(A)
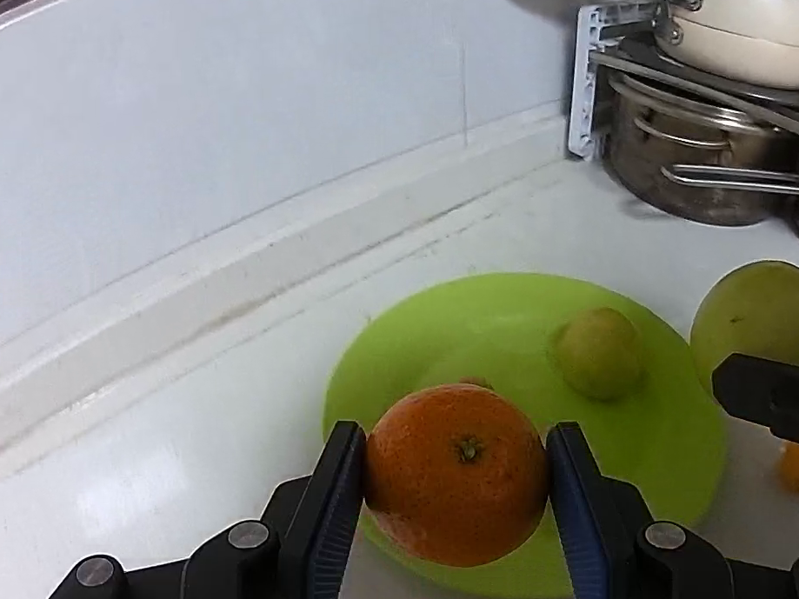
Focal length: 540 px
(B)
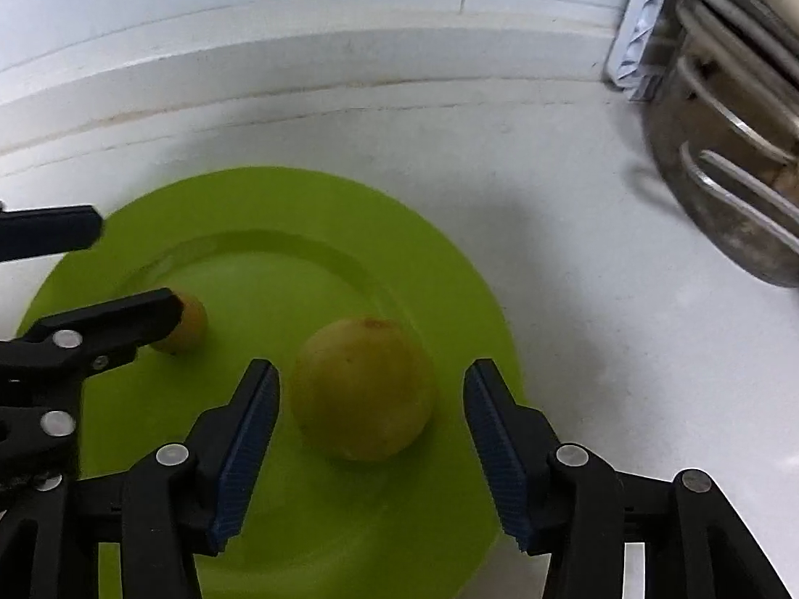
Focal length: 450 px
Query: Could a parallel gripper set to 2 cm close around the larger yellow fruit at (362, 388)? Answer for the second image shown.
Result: Nope.
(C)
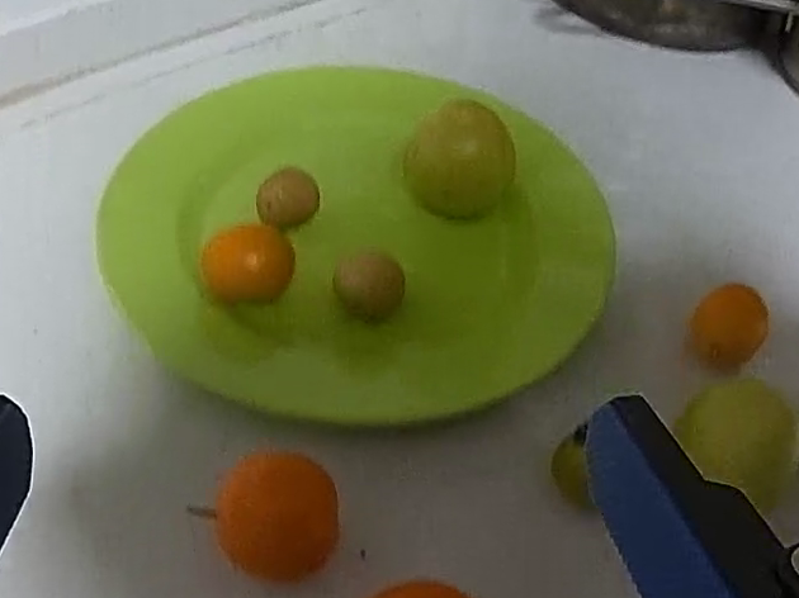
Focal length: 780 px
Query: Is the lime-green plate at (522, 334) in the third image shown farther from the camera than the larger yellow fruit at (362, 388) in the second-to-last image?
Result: Yep.
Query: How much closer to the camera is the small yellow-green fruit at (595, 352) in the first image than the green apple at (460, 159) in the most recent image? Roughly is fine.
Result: 5 cm.
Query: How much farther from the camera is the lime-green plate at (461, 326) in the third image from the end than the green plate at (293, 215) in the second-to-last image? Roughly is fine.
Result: 14 cm.
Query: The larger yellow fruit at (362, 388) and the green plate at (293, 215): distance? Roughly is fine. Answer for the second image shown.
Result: ~10 cm.
